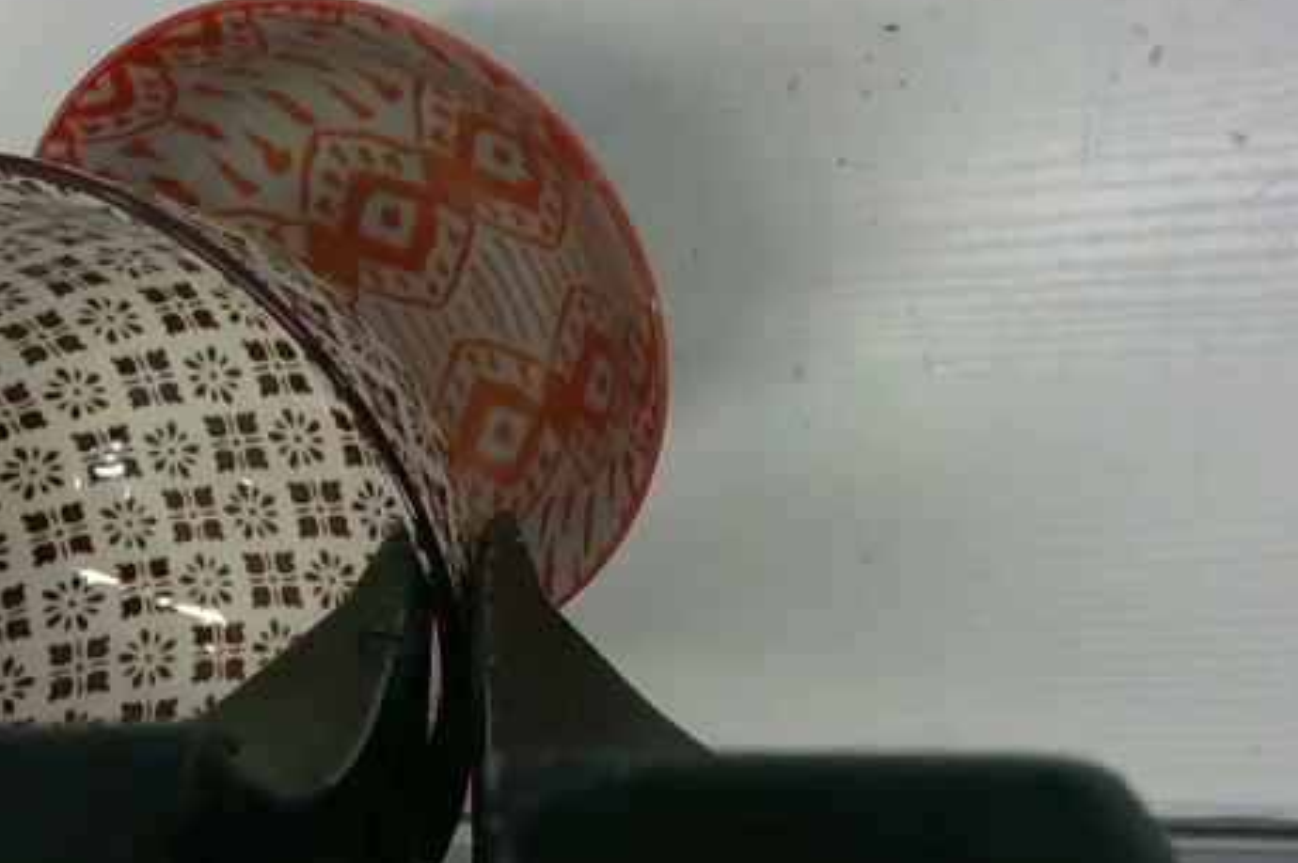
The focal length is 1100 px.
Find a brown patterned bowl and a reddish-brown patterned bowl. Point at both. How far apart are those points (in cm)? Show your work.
Brown patterned bowl: pixel (26, 449), depth ≈ 17.3 cm
Reddish-brown patterned bowl: pixel (345, 131), depth ≈ 18.0 cm
Difference in the image plane ≈ 7.2 cm
Depth difference = 18.0 - 17.3 = 0.7 cm
Total distance = √(difference in the image plane² + depth difference²) = √(7.2² + 0.7²) = 7.2 cm
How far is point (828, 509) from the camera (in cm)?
23.0
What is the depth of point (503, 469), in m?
0.18
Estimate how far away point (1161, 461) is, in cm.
21.0
